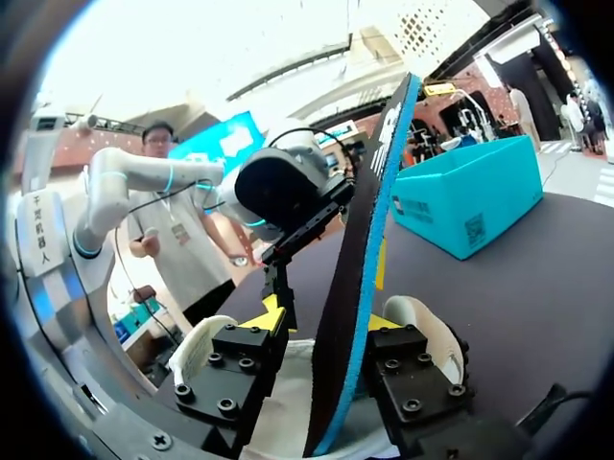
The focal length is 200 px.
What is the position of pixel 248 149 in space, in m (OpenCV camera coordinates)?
(-0.540, -0.650, 1.365)

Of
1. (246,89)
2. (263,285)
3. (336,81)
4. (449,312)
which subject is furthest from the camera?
(336,81)

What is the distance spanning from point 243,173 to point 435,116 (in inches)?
276.14

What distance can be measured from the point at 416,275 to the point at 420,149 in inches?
207.92

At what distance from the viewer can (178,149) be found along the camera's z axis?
1196 mm

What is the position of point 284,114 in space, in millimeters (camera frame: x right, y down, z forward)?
(-1183, -4001, 5731)

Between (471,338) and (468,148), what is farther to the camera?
(468,148)

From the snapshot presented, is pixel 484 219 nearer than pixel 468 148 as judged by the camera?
Yes

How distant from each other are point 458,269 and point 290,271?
0.503 metres

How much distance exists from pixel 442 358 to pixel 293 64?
648.7 centimetres

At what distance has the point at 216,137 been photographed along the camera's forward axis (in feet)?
4.186

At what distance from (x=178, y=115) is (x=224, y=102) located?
4.582 ft

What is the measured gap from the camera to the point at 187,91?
10.689 feet

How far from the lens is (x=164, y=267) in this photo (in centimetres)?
75.3

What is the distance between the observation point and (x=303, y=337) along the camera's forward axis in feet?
0.955

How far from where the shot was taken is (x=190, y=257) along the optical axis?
0.824 metres

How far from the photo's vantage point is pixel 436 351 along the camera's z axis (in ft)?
0.252

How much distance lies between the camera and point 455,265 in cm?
26.7

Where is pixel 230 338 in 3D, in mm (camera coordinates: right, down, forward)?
(-39, 45, 74)

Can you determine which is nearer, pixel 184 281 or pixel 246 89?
pixel 184 281

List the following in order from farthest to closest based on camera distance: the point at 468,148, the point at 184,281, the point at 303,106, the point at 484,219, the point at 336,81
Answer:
1. the point at 303,106
2. the point at 336,81
3. the point at 184,281
4. the point at 468,148
5. the point at 484,219

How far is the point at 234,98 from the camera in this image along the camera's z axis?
4.549 m

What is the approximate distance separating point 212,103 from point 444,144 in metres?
5.796
